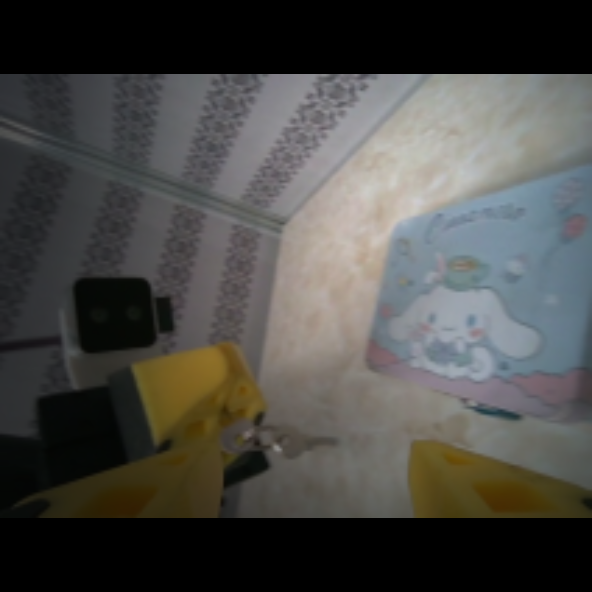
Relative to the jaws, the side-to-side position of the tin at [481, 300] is 10 cm right.
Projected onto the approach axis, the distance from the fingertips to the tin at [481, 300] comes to 14 cm.
